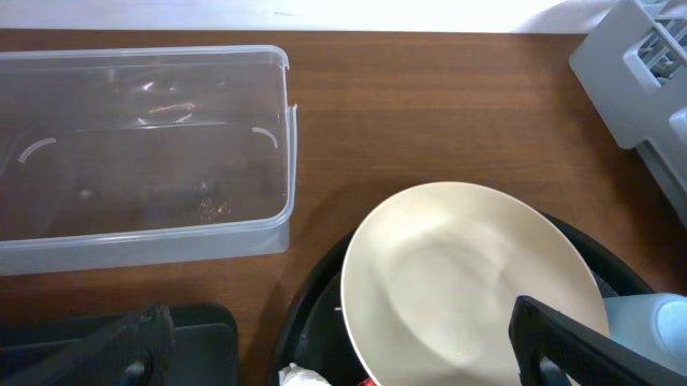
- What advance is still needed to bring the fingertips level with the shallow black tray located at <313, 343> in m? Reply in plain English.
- The along-axis distance from the fingertips to the shallow black tray located at <313, 343> works out to 0.140 meters.
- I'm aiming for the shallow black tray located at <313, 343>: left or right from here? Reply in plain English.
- To reach the shallow black tray located at <313, 343>, the hand has to go left.
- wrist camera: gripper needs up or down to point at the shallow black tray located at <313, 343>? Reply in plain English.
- In the wrist camera image, pointing straight at the shallow black tray located at <313, 343> requires the gripper to move down.
